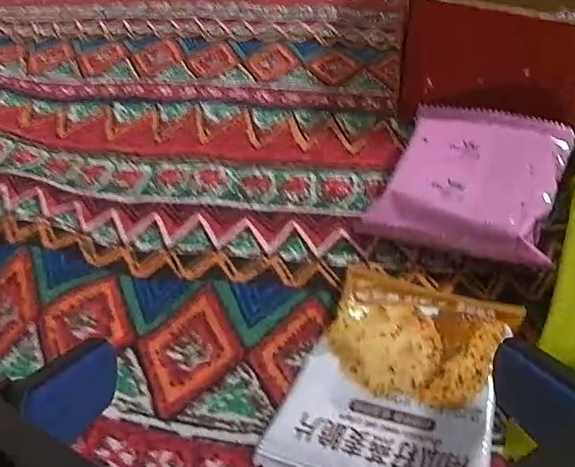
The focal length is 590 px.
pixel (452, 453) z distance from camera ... 15 cm.
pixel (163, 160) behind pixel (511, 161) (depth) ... 4 cm.
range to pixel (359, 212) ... 24 cm.
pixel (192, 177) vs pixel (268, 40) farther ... Pixel (268, 40).
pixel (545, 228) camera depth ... 23 cm.
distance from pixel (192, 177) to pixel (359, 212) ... 7 cm.
